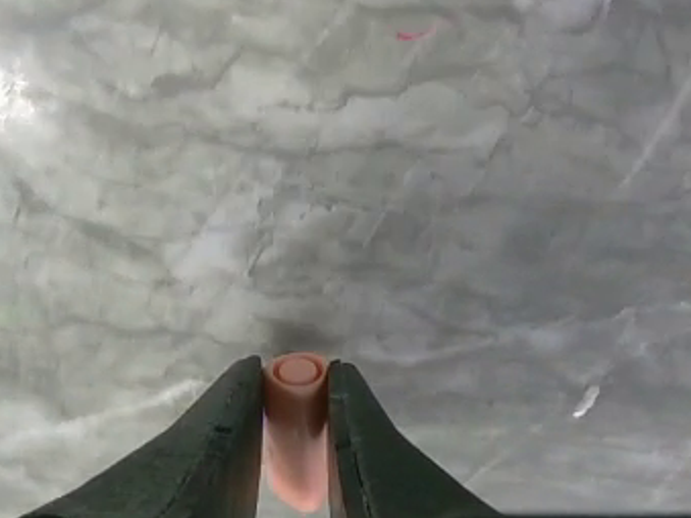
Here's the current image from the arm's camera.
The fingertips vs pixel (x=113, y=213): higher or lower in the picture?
lower
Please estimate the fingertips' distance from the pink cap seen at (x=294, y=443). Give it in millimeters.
roughly 13 mm
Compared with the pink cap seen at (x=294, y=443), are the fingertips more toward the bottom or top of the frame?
top
